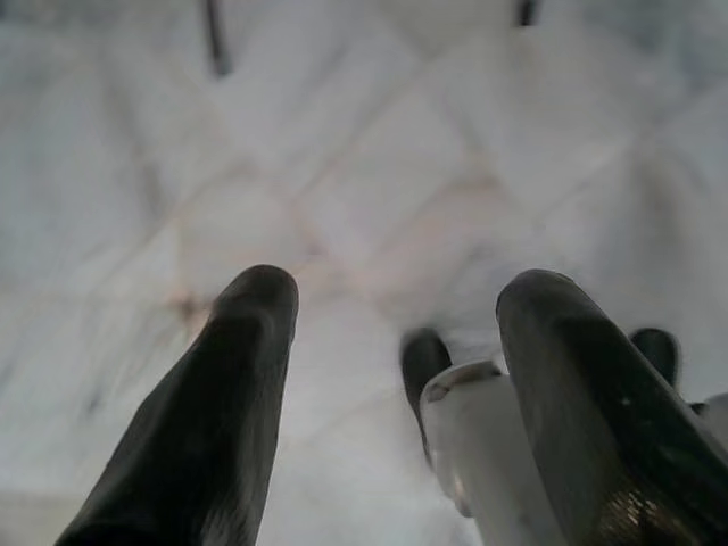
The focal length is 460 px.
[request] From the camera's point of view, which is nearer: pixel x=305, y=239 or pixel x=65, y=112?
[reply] Pixel x=305, y=239
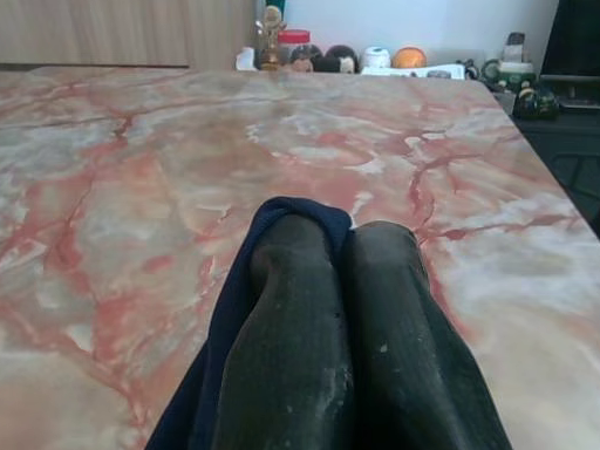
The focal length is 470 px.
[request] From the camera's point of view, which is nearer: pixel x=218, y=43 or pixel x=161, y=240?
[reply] Pixel x=161, y=240
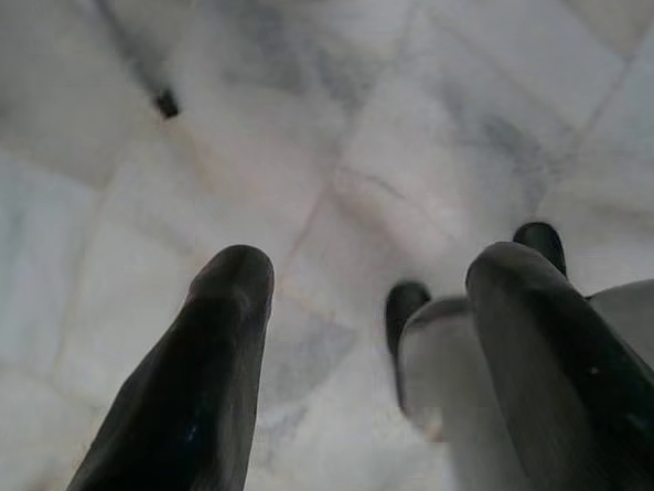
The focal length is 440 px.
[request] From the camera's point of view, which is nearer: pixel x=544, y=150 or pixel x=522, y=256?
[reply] Pixel x=522, y=256
